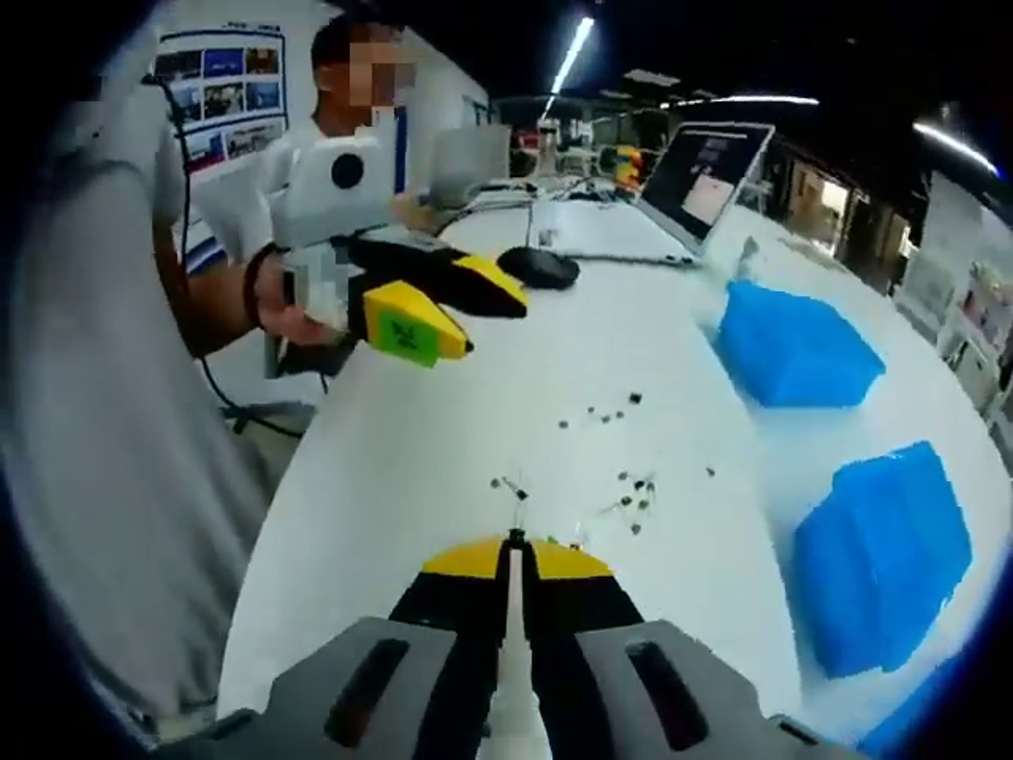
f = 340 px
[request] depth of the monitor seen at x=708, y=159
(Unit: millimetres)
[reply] Roughly 396 mm
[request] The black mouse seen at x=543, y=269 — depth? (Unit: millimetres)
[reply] Roughly 345 mm
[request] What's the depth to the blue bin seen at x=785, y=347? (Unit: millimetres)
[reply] Roughly 183 mm
